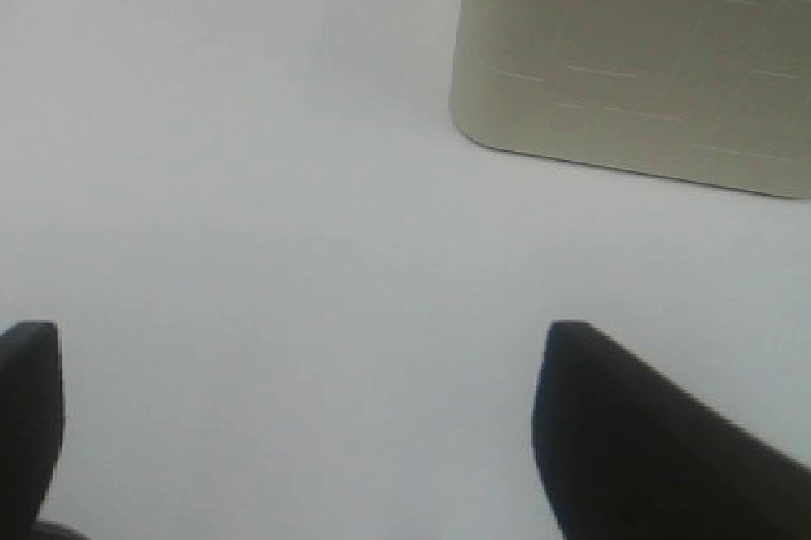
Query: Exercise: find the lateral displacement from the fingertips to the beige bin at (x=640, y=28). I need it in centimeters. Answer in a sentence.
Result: With respect to the gripper tips, the lateral displacement of the beige bin at (x=640, y=28) is 16.0 cm to the right.
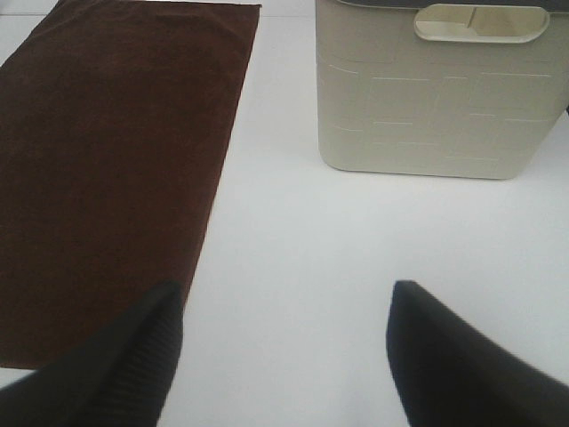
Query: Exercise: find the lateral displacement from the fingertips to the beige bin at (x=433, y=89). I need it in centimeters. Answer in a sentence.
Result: With respect to the gripper tips, the lateral displacement of the beige bin at (x=433, y=89) is 12.8 cm to the right.
